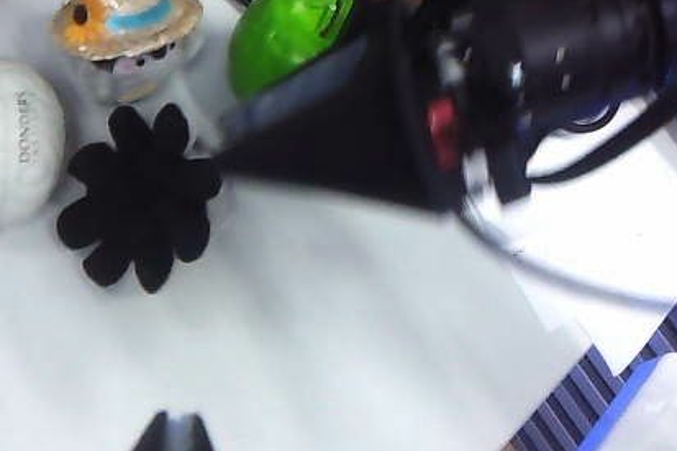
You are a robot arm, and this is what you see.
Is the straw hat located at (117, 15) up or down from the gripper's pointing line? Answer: It's down.
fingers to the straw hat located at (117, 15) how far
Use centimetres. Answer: It's 27.5 cm.
